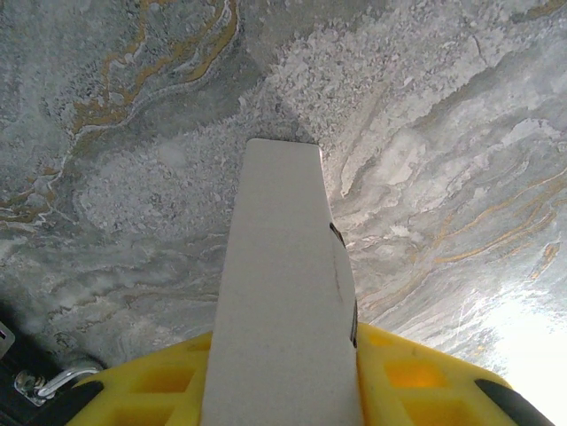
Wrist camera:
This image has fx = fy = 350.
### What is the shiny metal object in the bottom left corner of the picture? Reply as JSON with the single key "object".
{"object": "faucet"}

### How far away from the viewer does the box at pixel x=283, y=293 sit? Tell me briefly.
Along the camera's viewing axis, the box at pixel x=283, y=293 is 0.081 metres out.

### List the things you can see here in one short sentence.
A white box, yellow gripper fingers, a grey marbled stone surface with gold veins, and a shiny metal fixture by a dark area are in view.

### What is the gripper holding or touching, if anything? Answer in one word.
Box

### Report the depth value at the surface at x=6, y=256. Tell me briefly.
The depth of the surface at x=6, y=256 is 0.196 metres.

